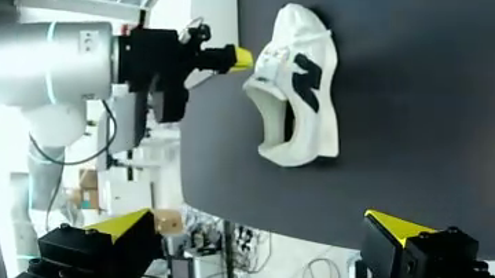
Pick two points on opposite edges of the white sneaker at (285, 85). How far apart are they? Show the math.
True size ≈ 14.1 cm
Edges: (243, 86), (330, 84)
Size in pixels = √((330 - 243)² + (86 - 84)²) = 87 px
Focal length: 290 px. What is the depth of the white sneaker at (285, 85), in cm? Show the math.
Distance from the camera = focal length · true size / size in pixels = 290 · 14.1 / 87 = 47.0 cm
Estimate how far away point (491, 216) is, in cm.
25.3
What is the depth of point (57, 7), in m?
3.93
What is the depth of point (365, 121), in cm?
42.3
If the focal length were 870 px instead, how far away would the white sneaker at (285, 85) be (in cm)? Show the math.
Distance from the camera = focal length · true size / size in pixels = 870 · 14.1 / 87 = 141.0 cm
